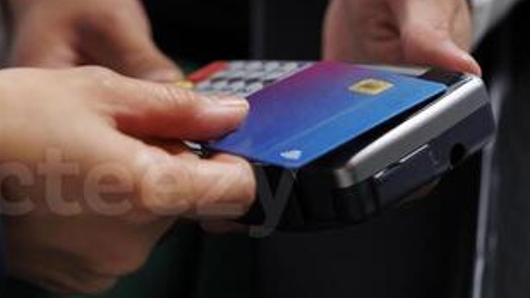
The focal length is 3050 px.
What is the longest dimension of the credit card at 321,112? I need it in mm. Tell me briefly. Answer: 85 millimeters.
